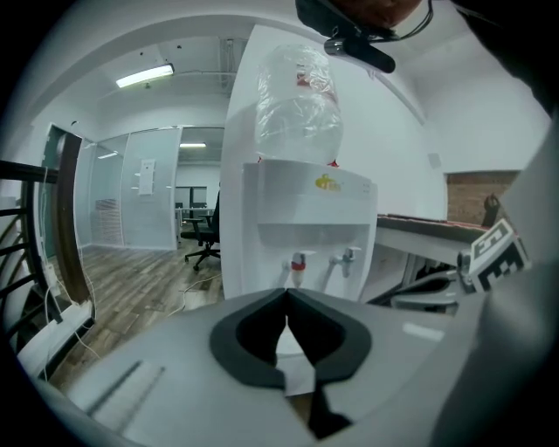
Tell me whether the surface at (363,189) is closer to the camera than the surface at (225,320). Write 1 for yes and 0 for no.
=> 0
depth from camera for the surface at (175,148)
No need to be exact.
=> 187 cm
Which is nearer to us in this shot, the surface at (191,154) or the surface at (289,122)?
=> the surface at (289,122)
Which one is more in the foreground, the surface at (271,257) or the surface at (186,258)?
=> the surface at (271,257)
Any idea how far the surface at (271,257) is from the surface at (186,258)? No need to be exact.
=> 195 cm
